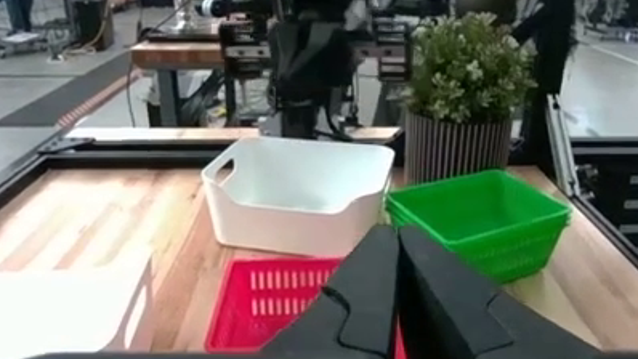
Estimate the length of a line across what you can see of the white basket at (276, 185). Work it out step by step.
Physical span ≈ 18.7 cm
Edges: (206, 191), (382, 202)
Span in pixels = √((382 − 206)² + (202 − 191)²) = 176 px
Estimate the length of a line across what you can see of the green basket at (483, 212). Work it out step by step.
Physical span ≈ 14.4 cm
Edges: (425, 184), (550, 253)
Span in pixels = √((550 − 425)² + (253 − 184)²) = 143 px
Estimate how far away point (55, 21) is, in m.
5.026
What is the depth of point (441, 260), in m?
0.085
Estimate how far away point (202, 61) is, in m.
1.728
